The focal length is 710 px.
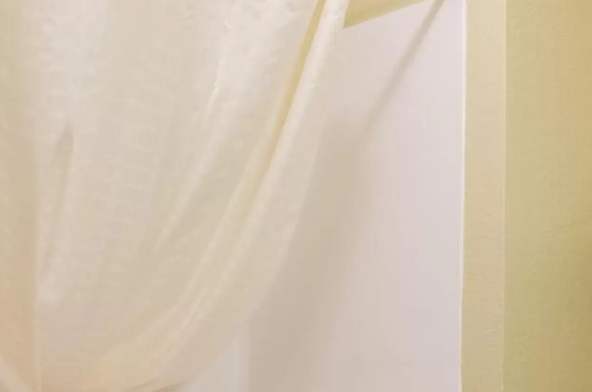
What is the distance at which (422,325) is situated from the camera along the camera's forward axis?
1516 mm

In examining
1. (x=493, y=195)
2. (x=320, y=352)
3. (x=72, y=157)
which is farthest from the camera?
(x=320, y=352)

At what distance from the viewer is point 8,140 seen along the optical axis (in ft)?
3.39

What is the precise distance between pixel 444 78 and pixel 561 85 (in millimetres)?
263

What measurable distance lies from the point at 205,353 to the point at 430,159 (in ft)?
2.05

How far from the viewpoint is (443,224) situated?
1491 mm

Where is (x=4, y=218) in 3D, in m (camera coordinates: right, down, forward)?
(-0.44, 0.04, 1.09)

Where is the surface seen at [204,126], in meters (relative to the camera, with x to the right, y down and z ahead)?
(-0.15, -0.11, 1.20)

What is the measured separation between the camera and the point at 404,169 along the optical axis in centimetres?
158

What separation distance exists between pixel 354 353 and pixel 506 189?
20.7 inches

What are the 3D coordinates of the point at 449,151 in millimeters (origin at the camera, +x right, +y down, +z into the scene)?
(323, -92, 1493)

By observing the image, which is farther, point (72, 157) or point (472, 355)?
point (472, 355)

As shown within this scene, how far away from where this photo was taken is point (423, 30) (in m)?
1.57

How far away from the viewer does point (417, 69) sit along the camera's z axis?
61.9 inches

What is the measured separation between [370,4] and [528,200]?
23.8 inches

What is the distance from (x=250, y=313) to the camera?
4.58 ft

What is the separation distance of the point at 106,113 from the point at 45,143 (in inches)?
4.5

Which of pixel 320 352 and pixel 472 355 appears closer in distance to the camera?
pixel 472 355

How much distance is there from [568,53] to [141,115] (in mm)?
968

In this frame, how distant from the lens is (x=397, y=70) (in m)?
1.62

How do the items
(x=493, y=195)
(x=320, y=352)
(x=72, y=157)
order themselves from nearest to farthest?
1. (x=72, y=157)
2. (x=493, y=195)
3. (x=320, y=352)

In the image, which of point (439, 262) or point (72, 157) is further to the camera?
point (439, 262)

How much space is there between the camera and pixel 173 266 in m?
1.28
